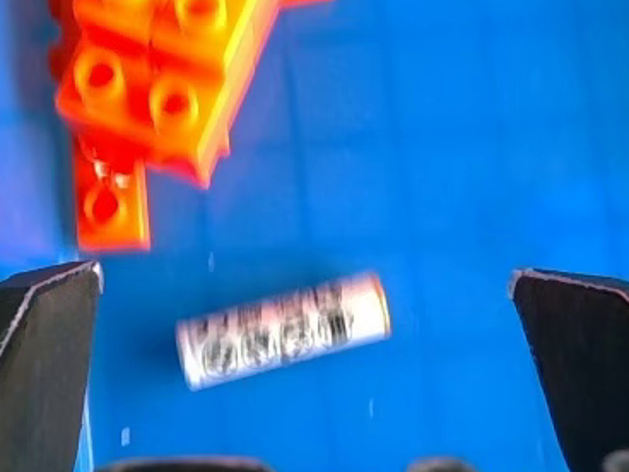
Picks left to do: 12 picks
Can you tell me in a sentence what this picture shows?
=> A white cylinder with dark printing, which looks like a battery, lies on a blue surface near some orange studded toy bricks, with dark gripper jaws at the edges.
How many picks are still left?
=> 12 picks are left
Camera-to-spot at pixel x=111, y=118 range? (Unit: centimeters) Answer in JSON.
=> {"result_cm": 12.7}
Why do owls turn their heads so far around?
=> Owls turn their heads because their eyes can barely move in their sockets.
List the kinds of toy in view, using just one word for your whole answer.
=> Bricks
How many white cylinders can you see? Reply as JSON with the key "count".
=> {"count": 1}
I want to know how far the battery located at x=282, y=329 is from the camera. (Unit: centimeters) Answer in JSON.
=> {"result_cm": 14.4}
What distance is the spot at pixel x=573, y=418 from the camera at? (Unit: centimeters) Answer in JSON.
=> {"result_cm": 9.0}
What's farther from the viewpoint: the spot at pixel x=91, y=115 or the spot at pixel x=578, y=370? Answer in JSON.
=> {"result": "spot at pixel x=91, y=115"}
